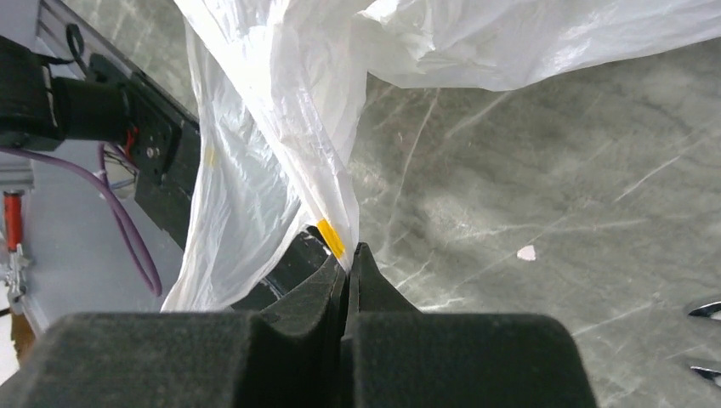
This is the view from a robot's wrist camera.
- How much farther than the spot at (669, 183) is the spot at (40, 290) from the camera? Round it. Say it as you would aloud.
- forty-eight centimetres
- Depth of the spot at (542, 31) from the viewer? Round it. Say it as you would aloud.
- eighteen centimetres
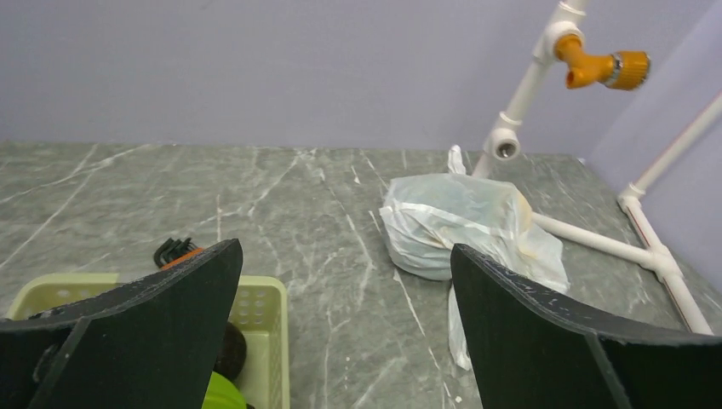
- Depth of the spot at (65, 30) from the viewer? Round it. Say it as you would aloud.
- forty-four centimetres
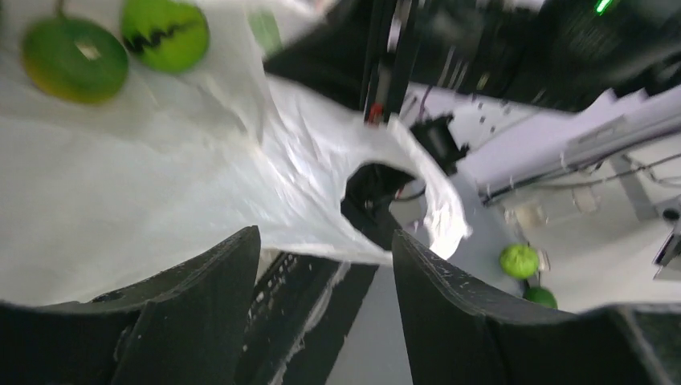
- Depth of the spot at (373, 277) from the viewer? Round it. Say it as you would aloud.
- forty-seven centimetres
